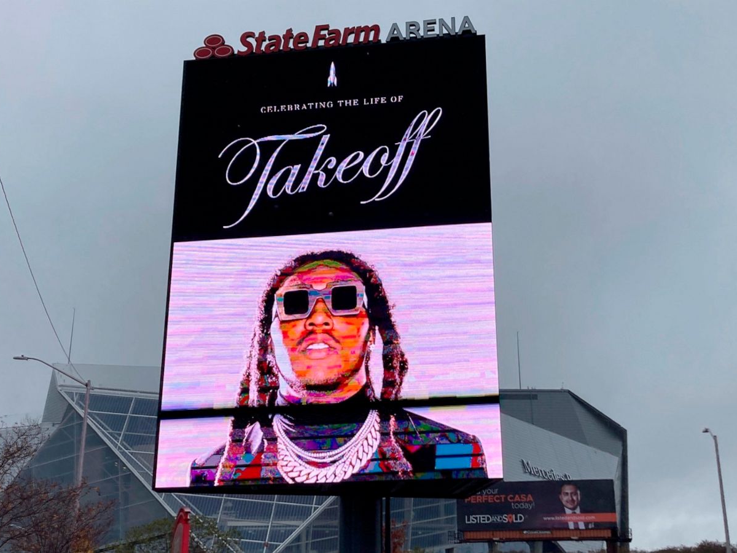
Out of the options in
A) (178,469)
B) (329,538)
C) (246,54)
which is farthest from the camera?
(329,538)

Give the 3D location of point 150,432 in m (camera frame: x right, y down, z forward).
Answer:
(-13.45, 9.62, 63.32)

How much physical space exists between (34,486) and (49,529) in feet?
18.9

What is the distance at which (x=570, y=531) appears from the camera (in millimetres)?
60976

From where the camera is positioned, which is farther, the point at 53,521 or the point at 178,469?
the point at 53,521

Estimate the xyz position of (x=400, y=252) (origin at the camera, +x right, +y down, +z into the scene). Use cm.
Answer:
(74, -56, 2385)

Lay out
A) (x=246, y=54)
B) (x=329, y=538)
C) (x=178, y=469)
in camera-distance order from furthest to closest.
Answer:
(x=329, y=538) > (x=246, y=54) > (x=178, y=469)

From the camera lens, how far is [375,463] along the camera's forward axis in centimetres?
2220

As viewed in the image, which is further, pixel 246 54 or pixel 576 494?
pixel 576 494

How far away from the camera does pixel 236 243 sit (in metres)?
24.6

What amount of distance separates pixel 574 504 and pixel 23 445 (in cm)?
4045

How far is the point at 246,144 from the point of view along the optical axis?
2567cm

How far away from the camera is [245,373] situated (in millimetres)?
23126

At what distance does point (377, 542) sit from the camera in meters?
25.2

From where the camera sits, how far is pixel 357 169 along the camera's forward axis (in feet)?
82.3

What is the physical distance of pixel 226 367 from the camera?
23222mm

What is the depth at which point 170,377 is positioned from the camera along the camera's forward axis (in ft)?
76.4

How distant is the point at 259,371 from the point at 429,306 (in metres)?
4.10

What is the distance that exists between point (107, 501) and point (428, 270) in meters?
38.5

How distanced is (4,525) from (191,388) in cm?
735

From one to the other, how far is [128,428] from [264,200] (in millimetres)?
41742

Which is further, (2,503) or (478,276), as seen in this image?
(2,503)

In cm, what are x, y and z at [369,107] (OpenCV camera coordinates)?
(2, -419, 2565)
